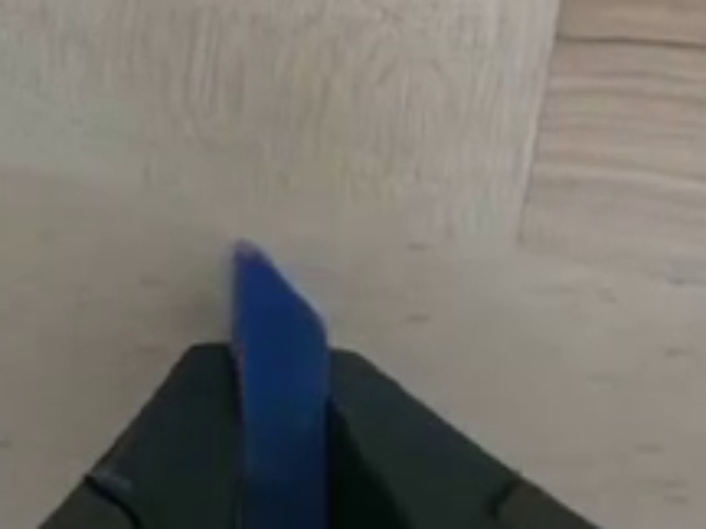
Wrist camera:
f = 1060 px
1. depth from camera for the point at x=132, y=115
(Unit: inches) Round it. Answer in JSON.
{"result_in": 4}
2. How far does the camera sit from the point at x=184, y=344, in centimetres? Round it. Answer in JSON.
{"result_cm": 11}
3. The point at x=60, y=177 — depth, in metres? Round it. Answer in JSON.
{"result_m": 0.10}
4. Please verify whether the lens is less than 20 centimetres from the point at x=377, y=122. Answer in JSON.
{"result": true}
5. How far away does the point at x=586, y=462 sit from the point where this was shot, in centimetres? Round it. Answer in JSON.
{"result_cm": 11}
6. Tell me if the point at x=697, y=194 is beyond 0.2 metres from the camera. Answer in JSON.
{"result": false}
